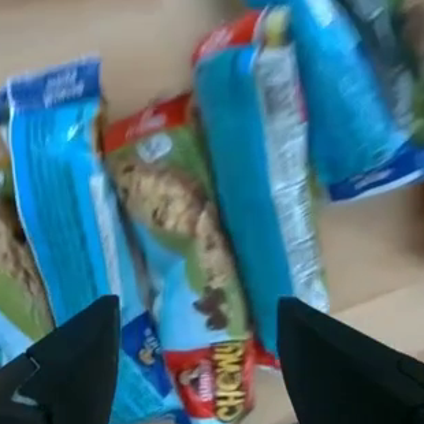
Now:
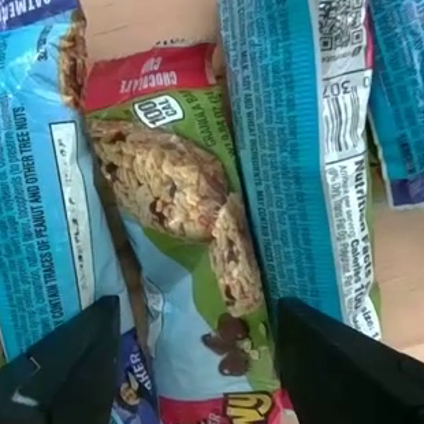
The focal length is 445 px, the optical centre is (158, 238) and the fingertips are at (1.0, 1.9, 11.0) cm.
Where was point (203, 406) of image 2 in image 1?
[196, 354]
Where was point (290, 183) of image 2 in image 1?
[251, 201]
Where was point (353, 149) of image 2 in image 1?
[295, 179]
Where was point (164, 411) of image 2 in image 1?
[169, 361]
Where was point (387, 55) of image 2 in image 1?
[313, 101]
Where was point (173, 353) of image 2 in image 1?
[173, 317]
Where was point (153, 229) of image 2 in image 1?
[155, 229]
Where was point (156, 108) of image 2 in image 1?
[153, 145]
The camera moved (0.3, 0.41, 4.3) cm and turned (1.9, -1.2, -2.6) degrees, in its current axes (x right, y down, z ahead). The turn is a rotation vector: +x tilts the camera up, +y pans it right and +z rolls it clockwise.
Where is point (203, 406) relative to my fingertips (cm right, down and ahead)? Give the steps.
Match in image 1: (196, 354)
Lens distortion: small
Corrected for the turn = (196, 354) rotated by (-1.9, 1.2, 2.6) degrees = (200, 372)
Shift in y = 372 - 406 = -34 px
Pixels from centre = 372 - 238 = 134 px
Depth = (focal length * move down - pixels from centre * move ahead) / shift = (445 * 0.41 - 134 * 4.3) / (-34) = (182.45 - 576.2) / (-34) = -393.75 / (-34) = 11.6 cm
Right of the camera = (x - centre x) * depth / focal length = (203 - 158) * 11.6 / 445 = 1.2 cm
Down from the camera = (y - centre y) * depth / focal length = (406 - 238) * 11.6 / 445 = 4.4 cm
Offset = (right, down, depth) - fingertips = (1.2, 4.4, 11.6) - (1.0, 1.9, 11.0) = (0.2, 2.5, 0.6) cm
If I closed now, would that point be between the fingertips? no
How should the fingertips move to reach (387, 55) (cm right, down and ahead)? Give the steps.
Match in image 1: (313, 101)
Lens distortion: small
Corrected for the turn = (313, 101) rotated by (-1.9, 1.2, 2.6) degrees = (328, 123)
Shift in y = 123 - 55 = 68 px
Pixels from centre = 123 - 238 = -115 px
Depth = (focal length * move down - pixels from centre * move ahead) / shift = (445 * 0.41 - (-115) * 4.3) / 68 = (182.45 - (-494.5)) / 68 = 676.95 / 68 = 10.0 cm
Right of the camera = (x - centre x) * depth / focal length = (387 - 158) * 10.0 / 445 = 5.1 cm
Down from the camera = (y - centre y) * depth / focal length = (55 - 238) * 10.0 / 445 = -4.1 cm
Offset = (right, down, depth) - fingertips = (5.1, -4.1, 10.0) - (1.0, 1.9, 11.0) = (4.1, -6.0, -1.0) cm
If I closed now, would that point be between the fingertips? no
